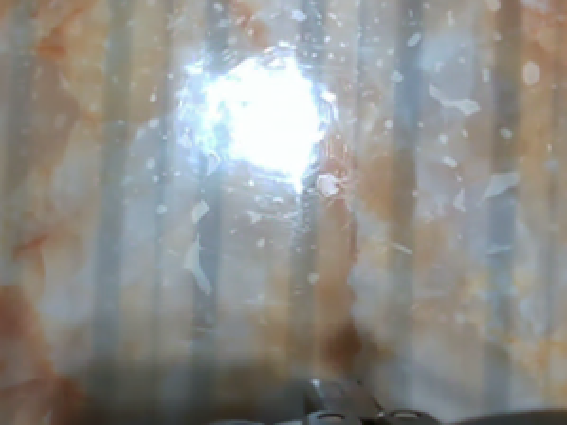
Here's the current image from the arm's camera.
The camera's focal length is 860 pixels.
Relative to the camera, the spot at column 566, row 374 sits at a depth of 413 mm.
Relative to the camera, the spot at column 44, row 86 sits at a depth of 389 mm.
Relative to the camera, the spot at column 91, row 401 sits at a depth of 389 mm.
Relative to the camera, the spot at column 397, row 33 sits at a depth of 407 mm.
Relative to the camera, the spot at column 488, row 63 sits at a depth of 411 mm.
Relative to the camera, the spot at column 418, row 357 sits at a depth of 406 mm.
